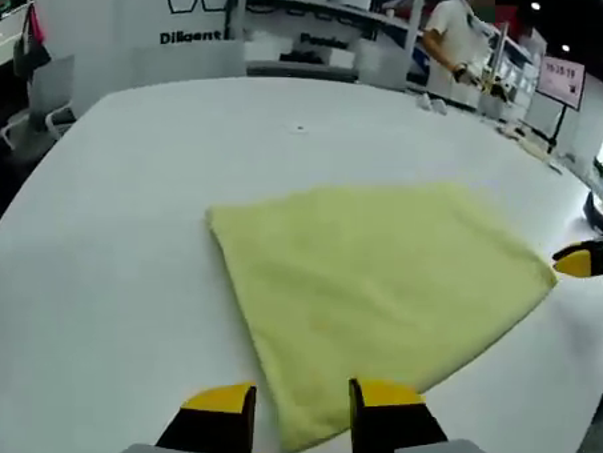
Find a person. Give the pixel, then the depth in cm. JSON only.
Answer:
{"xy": [447, 37], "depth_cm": 113.3}

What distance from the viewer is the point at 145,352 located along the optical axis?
0.482ft

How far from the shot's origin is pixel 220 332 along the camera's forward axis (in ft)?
0.55

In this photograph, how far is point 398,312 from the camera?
0.20 meters

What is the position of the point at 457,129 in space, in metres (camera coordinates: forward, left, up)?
(0.786, -0.505, 0.327)

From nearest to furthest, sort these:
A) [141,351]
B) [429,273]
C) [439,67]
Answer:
[141,351] < [429,273] < [439,67]

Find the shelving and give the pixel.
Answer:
(330, 9)

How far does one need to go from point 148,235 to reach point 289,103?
513 millimetres

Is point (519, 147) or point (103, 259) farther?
point (519, 147)

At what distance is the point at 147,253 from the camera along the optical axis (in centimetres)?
21.3

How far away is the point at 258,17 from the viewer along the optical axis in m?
2.05

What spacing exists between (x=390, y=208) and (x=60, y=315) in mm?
338

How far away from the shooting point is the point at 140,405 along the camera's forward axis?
119 mm

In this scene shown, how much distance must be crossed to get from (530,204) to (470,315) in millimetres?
425

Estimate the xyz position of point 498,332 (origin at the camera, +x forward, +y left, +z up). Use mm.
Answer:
(192, -176, -87)

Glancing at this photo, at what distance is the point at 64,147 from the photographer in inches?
15.02

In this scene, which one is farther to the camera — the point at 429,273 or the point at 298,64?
the point at 298,64

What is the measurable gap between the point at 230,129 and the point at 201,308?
0.35 m

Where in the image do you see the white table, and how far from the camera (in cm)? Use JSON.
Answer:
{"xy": [115, 272], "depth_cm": 19.1}

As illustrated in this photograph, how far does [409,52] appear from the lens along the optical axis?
2.10m
